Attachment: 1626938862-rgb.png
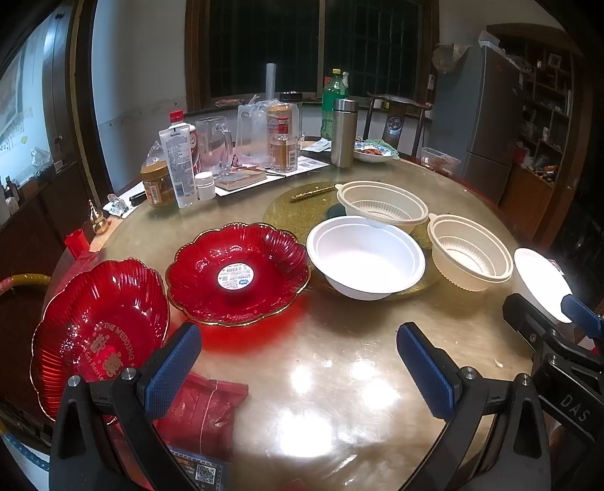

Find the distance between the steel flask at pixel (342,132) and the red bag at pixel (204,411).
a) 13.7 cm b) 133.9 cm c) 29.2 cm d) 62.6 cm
d
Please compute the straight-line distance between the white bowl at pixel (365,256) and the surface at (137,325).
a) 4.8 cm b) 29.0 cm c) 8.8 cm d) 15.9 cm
b
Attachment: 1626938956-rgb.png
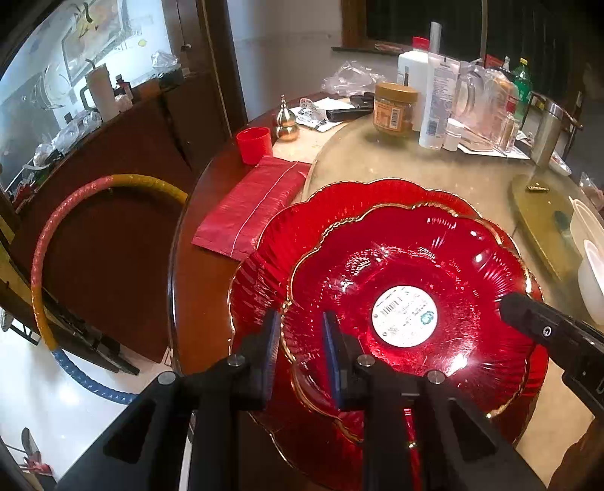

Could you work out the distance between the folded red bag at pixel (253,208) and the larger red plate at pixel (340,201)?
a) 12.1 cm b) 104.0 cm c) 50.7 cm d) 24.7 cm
a
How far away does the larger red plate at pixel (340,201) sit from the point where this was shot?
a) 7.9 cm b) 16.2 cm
b
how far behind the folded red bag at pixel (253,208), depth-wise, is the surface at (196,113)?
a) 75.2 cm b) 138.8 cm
a
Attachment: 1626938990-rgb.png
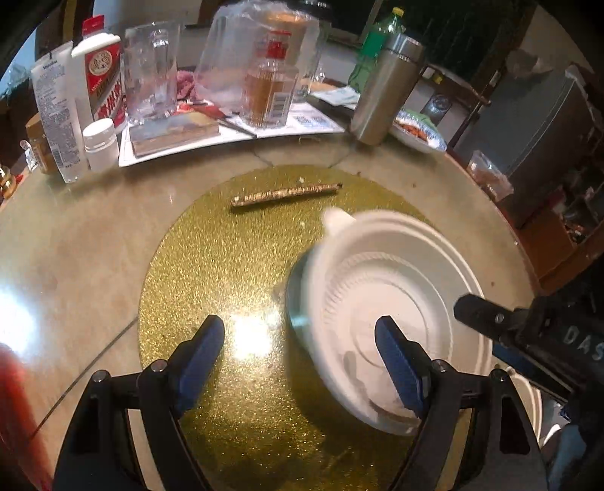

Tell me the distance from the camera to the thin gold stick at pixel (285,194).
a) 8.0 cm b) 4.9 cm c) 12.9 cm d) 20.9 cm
d
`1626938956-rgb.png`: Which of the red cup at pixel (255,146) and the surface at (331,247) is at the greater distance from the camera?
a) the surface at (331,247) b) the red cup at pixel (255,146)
b
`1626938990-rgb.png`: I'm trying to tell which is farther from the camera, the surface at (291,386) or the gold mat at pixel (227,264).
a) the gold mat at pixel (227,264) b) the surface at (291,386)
a
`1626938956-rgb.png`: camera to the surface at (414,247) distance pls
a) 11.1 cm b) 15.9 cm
b
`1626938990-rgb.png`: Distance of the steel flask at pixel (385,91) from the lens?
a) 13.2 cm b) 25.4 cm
b
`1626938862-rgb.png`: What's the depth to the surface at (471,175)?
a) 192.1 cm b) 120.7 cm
b
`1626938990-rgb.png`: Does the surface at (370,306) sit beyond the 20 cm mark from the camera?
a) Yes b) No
b
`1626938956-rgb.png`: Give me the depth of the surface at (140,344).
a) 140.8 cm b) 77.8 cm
b
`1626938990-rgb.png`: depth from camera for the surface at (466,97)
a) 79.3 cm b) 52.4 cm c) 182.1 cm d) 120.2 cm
a
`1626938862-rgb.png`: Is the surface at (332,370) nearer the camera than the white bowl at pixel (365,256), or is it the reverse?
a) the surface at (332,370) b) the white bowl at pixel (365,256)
a
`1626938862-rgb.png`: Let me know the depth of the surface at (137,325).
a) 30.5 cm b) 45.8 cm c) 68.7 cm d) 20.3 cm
d
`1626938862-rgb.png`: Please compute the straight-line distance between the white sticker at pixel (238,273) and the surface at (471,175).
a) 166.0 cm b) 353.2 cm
a
